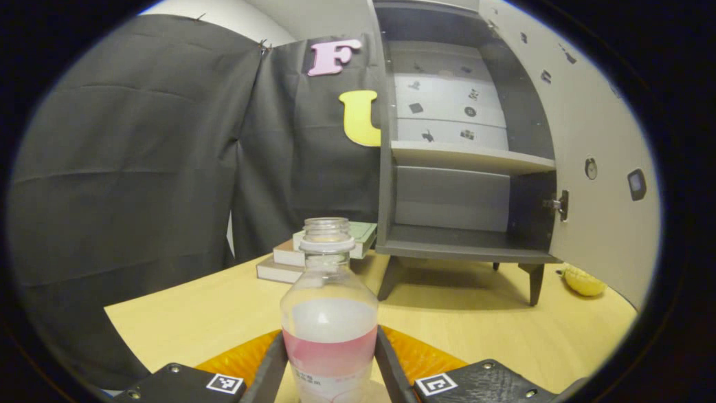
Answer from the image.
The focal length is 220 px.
Need depth of the surface at [414, 298] from the camera. Approx. 42.8 cm.
How far is the surface at [152, 194] from me, looking through this camera? Approx. 54.8 cm.
Determine whether the surface at [351, 106] is positioned at a distance of less than 200 cm from the camera. (Y/N) Y.
